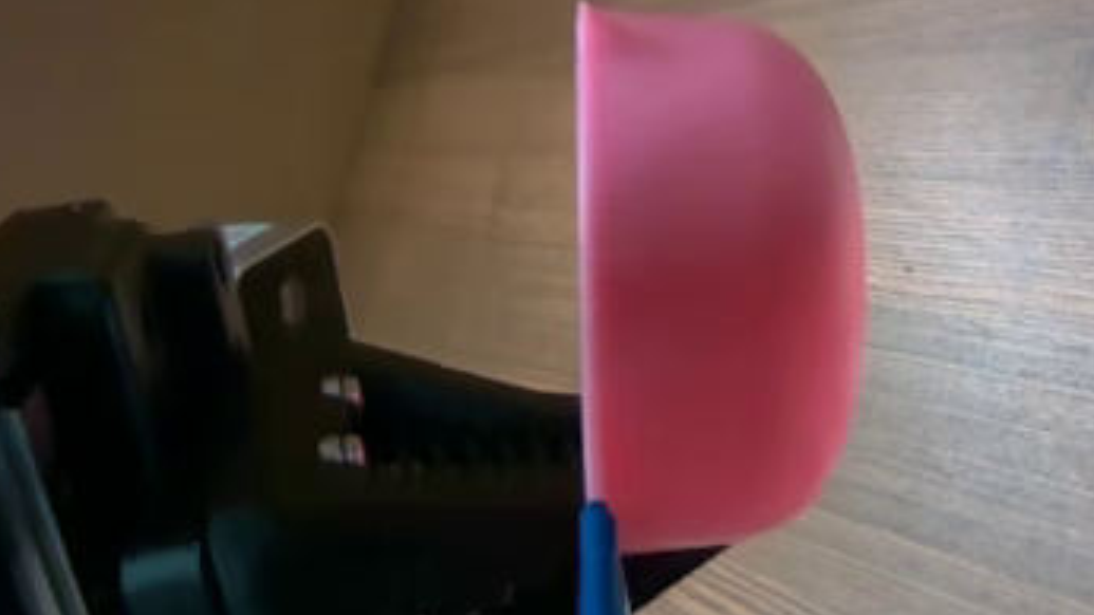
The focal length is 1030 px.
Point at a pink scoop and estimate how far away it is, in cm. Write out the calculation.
Location: (724, 293)
Edge pixels: (717, 21), (727, 540)
Span in pixels = √((727 − 717)² + (540 − 21)²) = 519 px
True span ≈ 6.0 cm
Distance = focal length × true span / span in pixels = 1030 × 6.0 / 519 = 11.9 cm
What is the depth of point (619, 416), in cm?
11.1
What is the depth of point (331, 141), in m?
0.835
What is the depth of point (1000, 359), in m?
0.357
